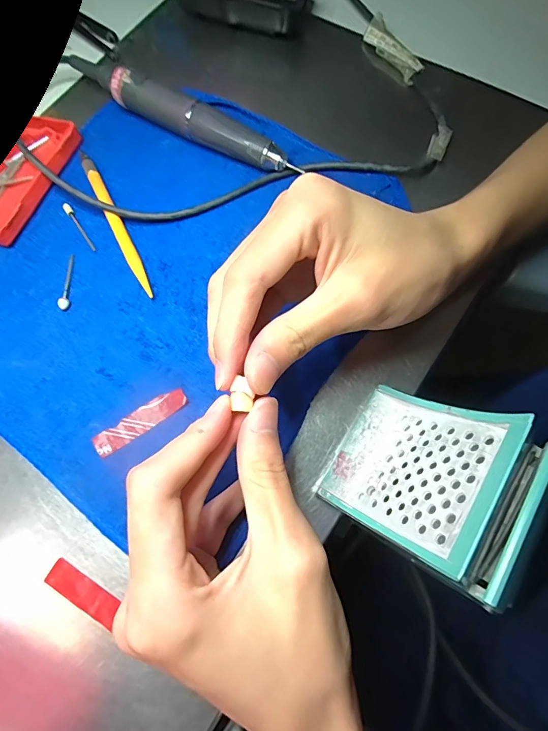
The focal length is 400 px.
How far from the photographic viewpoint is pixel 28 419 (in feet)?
0.787

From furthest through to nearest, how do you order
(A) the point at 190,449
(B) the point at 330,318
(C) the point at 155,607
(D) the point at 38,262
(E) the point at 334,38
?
(E) the point at 334,38, (D) the point at 38,262, (B) the point at 330,318, (A) the point at 190,449, (C) the point at 155,607

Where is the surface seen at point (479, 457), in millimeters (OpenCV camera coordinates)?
(93, 42, 182)

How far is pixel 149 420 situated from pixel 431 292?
0.170 metres

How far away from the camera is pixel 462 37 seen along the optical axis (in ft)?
1.719

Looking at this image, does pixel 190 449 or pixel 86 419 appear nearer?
pixel 190 449

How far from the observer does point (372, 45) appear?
1.083 feet

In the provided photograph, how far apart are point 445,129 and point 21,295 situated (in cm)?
32.2

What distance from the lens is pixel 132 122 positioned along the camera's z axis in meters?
0.312

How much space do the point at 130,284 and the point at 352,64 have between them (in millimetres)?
274

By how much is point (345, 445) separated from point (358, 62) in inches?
12.92

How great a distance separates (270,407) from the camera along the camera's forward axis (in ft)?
0.544

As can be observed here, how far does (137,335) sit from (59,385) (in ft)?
0.184

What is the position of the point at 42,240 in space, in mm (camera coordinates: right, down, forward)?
(-163, -88, 281)

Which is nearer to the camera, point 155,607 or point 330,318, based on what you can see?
point 155,607

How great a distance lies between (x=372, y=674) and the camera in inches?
16.33

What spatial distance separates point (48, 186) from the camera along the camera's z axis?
0.283 meters

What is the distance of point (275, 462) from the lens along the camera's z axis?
0.162 meters

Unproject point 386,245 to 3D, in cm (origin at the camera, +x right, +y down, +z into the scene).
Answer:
(4.9, -5.2, 17.2)

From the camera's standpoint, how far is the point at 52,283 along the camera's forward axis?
27.0 cm

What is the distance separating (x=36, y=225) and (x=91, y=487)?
19.0 cm

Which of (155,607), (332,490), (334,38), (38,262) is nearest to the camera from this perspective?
(155,607)

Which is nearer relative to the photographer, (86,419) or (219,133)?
(86,419)
